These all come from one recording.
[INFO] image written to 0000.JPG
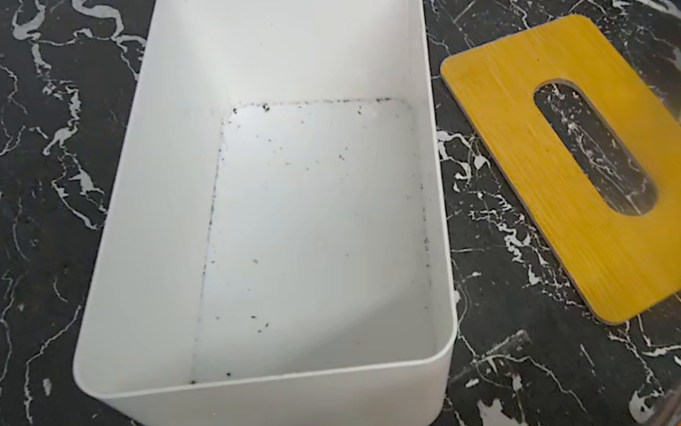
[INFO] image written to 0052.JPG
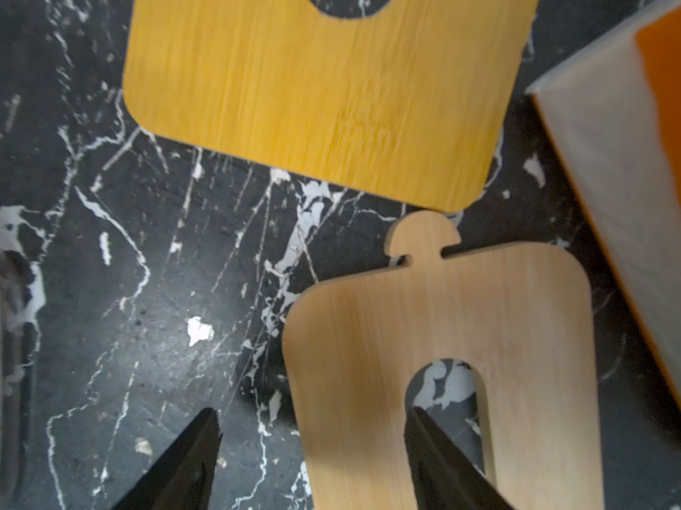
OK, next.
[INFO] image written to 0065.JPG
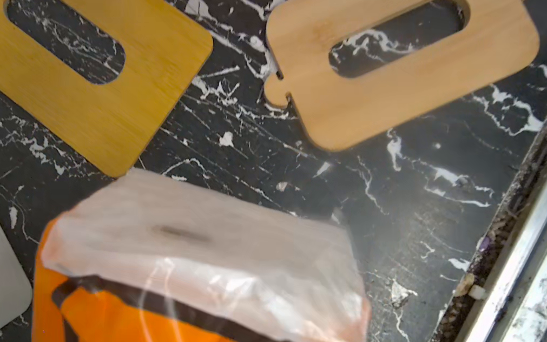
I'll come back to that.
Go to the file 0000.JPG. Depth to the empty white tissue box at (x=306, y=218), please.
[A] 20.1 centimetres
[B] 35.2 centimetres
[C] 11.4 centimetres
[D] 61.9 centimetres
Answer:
B
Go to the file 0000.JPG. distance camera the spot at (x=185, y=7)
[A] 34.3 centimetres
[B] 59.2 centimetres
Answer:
A
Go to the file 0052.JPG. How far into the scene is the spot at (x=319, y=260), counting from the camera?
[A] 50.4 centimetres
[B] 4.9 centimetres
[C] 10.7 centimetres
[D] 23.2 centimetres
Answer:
C
